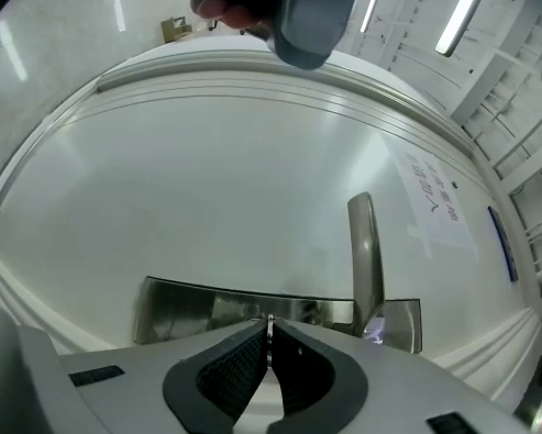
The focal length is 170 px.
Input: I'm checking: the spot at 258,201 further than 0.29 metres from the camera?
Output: no
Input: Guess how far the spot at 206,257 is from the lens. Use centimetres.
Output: Roughly 15.9 centimetres from the viewpoint.
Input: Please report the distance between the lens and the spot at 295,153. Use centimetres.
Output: I'd say 26.4 centimetres.
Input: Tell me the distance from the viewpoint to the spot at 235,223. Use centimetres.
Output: It's 18.4 centimetres away.
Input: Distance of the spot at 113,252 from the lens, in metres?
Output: About 0.145 metres.
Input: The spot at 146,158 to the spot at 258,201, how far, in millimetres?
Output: Estimated: 200 millimetres.
